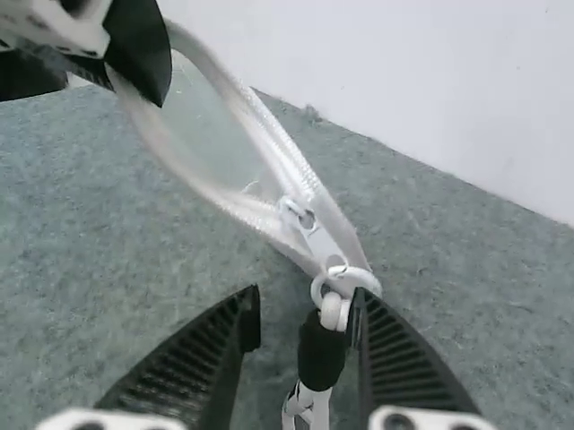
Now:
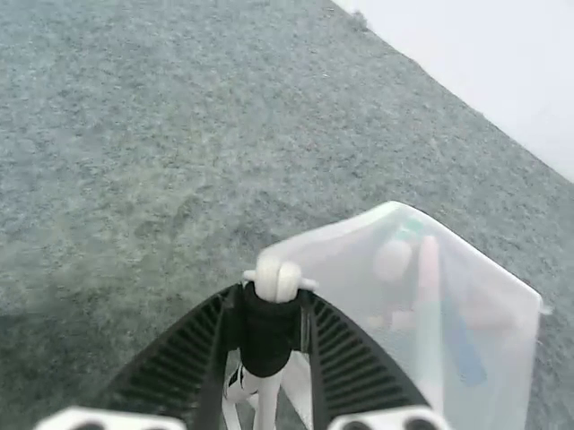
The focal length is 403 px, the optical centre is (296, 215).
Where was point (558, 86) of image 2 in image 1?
[517, 134]
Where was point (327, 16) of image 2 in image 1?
[281, 115]
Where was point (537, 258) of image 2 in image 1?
[555, 316]
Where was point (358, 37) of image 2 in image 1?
[314, 128]
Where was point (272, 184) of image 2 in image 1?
hidden
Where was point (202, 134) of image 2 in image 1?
[172, 264]
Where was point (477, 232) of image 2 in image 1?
[481, 303]
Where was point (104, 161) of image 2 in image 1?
[69, 320]
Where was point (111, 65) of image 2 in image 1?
[74, 214]
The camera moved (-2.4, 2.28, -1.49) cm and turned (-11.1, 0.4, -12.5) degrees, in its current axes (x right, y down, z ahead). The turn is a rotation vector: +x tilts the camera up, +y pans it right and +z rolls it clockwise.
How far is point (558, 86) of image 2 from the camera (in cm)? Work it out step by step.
Match in image 1: (517, 134)
Lens distortion: small
With the camera's turn undone = (517, 134) rotated by (11.1, -0.4, 12.5) degrees = (545, 103)
Shift in y = 103 − 86 = 17 px
Pixels from centre = 103 − 215 = -112 px
Depth = (focal length × move down − pixels from centre × move ahead) / shift = (403 × 2.28 − (-112) × (-1.49)) / 17 = (918.84 − 166.88) / 17 = 751.96 / 17 = 44.2 cm
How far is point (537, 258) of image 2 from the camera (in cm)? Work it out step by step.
Match in image 1: (555, 316)
Lens distortion: small
With the camera's turn undone = (555, 316) rotated by (11.1, -0.4, 12.5) degrees = (522, 287)
Shift in y = 287 − 258 = 29 px
Pixels from centre = 287 − 215 = 72 px
Depth = (focal length × move down − pixels from centre × move ahead) / shift = (403 × 2.28 − 72 × (-1.49)) / 29 = (918.84 − (-107.28)) / 29 = 1026.12 / 29 = 35.4 cm
